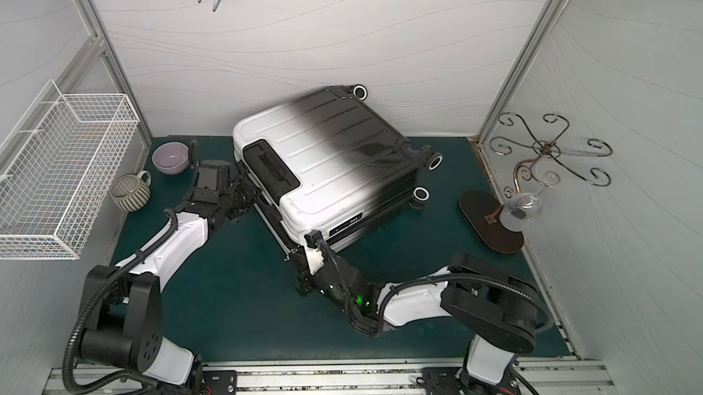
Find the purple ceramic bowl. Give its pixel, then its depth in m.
(169, 158), 1.133 m
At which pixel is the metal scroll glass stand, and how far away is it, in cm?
(479, 215), 102.1 cm
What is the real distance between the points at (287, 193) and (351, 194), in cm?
14.6
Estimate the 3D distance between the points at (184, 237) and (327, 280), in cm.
27.6
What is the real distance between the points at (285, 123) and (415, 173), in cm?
36.6
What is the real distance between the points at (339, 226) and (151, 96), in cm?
75.0
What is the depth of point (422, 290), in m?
0.557
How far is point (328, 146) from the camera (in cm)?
90.2
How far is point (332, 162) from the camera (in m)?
0.867
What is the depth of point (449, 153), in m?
0.928
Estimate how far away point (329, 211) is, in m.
0.773
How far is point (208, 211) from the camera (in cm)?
65.1
